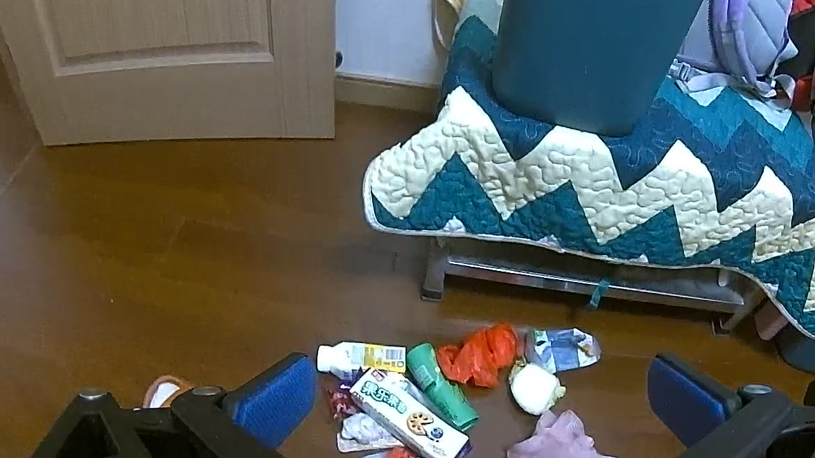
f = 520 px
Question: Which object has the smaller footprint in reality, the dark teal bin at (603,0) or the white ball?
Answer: white ball

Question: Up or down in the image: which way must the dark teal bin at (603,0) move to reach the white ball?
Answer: down

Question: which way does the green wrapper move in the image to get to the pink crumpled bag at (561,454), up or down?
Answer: down

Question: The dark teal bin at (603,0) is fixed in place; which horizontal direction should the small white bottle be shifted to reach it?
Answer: right

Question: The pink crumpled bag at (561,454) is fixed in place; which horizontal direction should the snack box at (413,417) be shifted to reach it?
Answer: right

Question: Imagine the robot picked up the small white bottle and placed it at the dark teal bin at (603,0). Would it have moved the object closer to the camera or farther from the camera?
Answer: closer

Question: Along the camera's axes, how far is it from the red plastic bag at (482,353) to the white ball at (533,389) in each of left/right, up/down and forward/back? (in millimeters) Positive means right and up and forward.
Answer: [79, -62, 16]

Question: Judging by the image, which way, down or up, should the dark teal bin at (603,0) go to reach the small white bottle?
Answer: down

